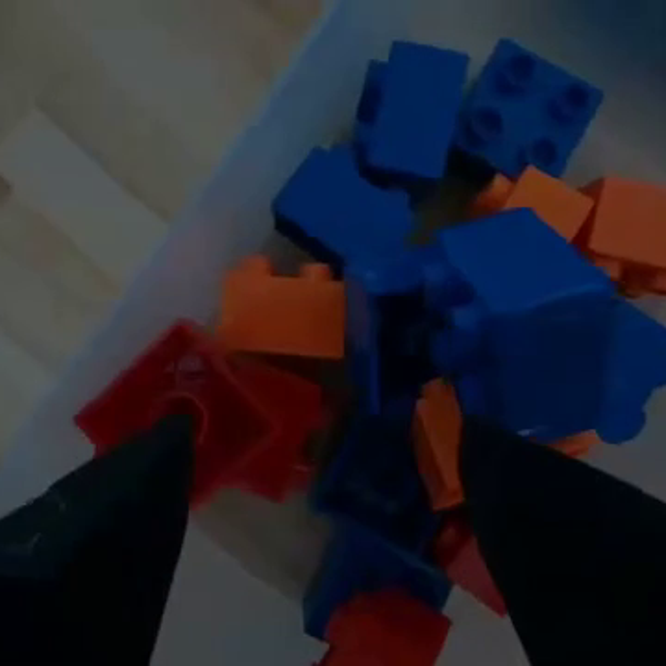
### In a selfie-style mirrored version of this photo, is the red block at (457,546) on the right side?
[A] yes
[B] no
B

### Suppose a robot must pull the red block at (457,546), not push it, so it ends up further off-centre in the image. Which side of the red block at (457,546) should the gripper hold, right or left?
[A] right
[B] left
A

### If the image is read out row by row starting from the top, is the blue block at (531,104) reached after the red block at (457,546)?
[A] yes
[B] no
B

